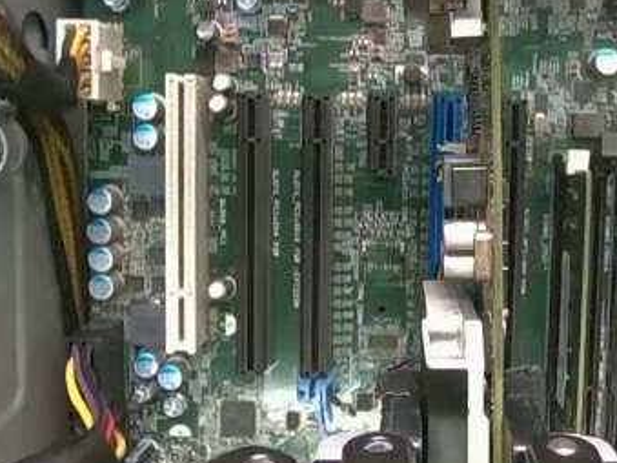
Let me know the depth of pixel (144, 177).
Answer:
236 millimeters from the camera.
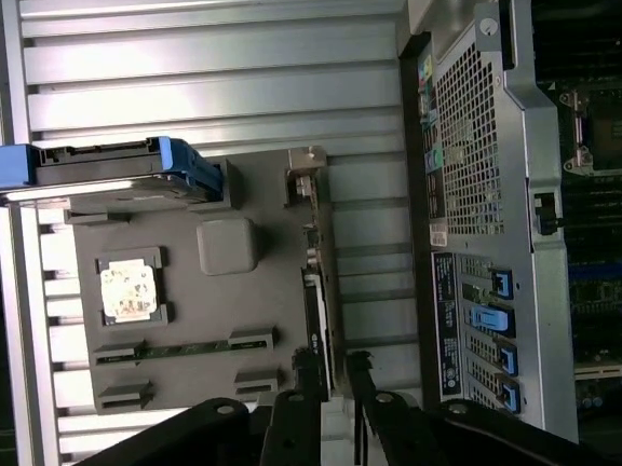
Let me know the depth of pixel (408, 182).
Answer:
351 millimeters from the camera.
